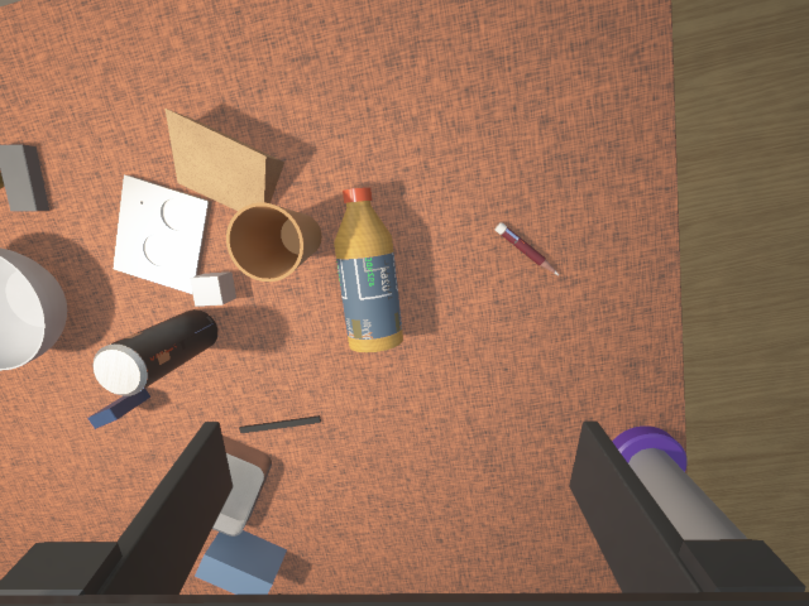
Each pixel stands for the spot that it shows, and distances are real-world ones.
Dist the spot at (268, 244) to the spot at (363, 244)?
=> 11 cm.
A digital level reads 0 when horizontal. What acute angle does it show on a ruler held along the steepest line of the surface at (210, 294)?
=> 0°.
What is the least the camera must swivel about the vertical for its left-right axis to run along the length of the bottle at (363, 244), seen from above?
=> 84°.
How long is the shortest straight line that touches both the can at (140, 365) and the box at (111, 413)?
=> 9 cm.
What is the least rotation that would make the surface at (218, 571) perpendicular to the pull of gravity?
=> 0°.
